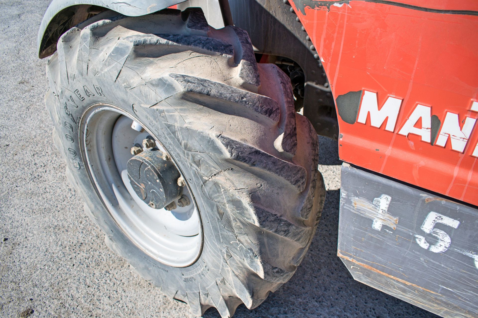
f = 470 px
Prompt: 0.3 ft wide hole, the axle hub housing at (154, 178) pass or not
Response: no

